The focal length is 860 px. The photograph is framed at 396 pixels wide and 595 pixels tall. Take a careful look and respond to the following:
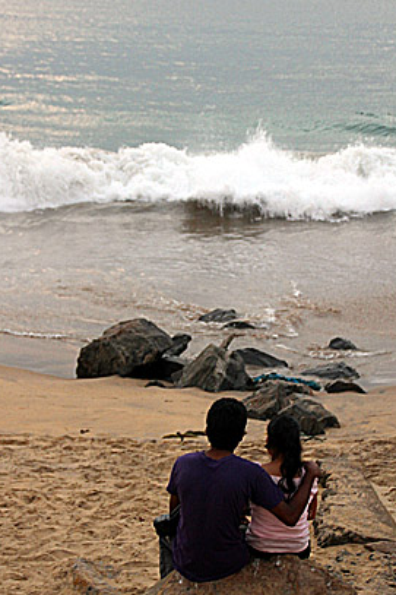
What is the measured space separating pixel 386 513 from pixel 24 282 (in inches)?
339

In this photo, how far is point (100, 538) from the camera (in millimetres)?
5519

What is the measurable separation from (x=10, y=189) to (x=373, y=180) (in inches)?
324

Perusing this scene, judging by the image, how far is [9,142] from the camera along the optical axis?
21641mm

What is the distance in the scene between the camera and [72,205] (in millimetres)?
19007

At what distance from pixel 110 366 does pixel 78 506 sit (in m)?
3.48

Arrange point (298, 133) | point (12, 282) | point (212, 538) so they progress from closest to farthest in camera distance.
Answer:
point (212, 538)
point (12, 282)
point (298, 133)

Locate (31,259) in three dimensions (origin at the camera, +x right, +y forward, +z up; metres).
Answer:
(-2.80, 14.41, 0.64)

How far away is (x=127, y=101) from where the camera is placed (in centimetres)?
3246

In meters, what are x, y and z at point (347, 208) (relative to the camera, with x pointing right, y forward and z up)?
(3.22, 18.57, 1.93)

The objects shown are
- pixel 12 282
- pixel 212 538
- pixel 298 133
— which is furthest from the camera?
pixel 298 133

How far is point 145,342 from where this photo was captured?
9515mm

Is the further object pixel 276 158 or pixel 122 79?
pixel 122 79

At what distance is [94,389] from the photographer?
356 inches

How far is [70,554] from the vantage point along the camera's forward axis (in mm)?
5285

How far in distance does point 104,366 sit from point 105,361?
0.05 metres

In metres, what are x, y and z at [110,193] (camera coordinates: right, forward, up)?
(-2.02, 19.73, 2.38)

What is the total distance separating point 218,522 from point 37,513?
2.49 meters

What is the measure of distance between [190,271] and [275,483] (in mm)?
10191

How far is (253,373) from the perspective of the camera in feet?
31.4

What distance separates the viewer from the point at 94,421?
313 inches

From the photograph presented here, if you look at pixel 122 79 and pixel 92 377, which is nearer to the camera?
pixel 92 377

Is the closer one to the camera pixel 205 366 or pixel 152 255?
pixel 205 366
